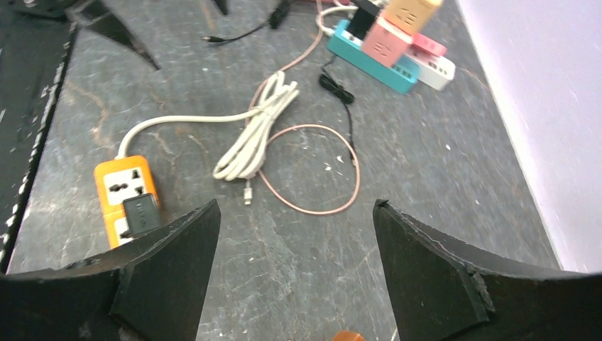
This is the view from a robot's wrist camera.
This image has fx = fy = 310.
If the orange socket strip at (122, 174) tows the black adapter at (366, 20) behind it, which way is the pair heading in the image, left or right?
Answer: Left
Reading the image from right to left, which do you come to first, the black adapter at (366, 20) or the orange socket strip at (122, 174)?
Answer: The black adapter
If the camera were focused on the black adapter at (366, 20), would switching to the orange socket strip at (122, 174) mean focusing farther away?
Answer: No
